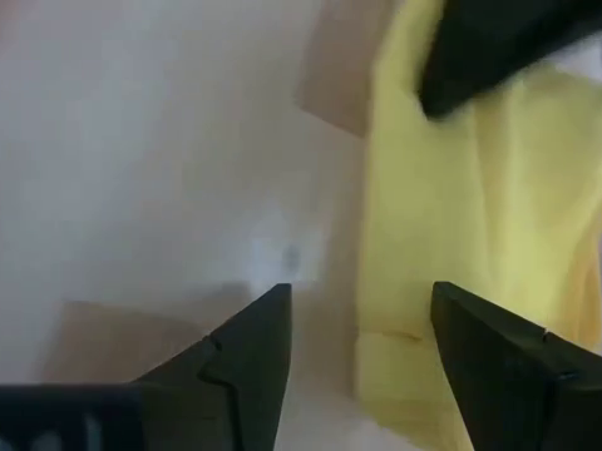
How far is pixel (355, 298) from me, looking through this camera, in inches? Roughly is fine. 6 inches.
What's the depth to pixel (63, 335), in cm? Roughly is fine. Somewhere near 11 centimeters.
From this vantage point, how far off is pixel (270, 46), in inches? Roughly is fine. It's about 6 inches away.
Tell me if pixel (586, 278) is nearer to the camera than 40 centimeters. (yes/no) Yes.
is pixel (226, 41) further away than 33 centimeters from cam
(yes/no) No.
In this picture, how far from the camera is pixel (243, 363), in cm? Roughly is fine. It's 6 centimeters away.
